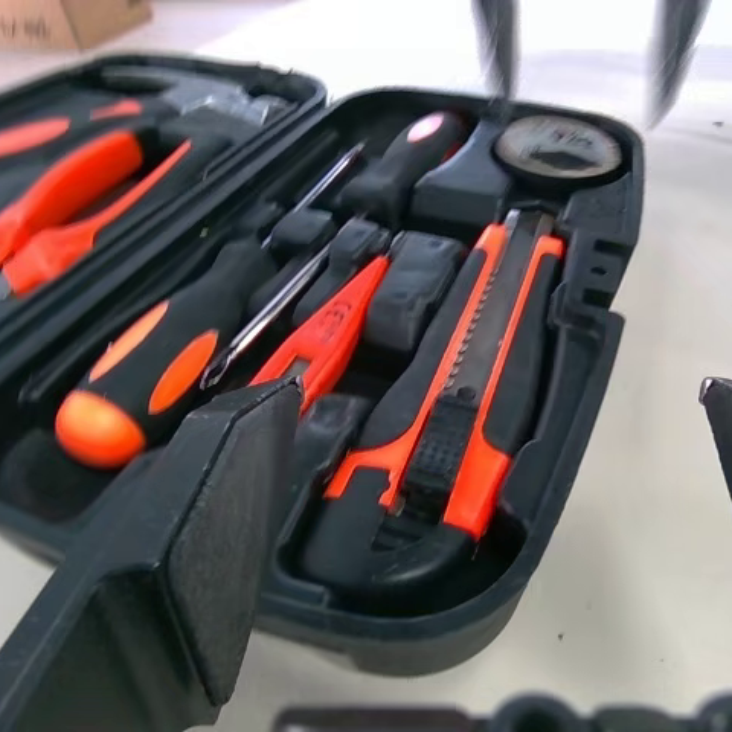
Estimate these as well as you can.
Question: What's the screwdriver handle @ (139,389)'s width?
Answer: It's about 0.9in across.

Question: Check which of the screwdriver handle @ (139,389) and the tape measure @ (552,151) is farther from the camera.
Answer: My answer is the tape measure.

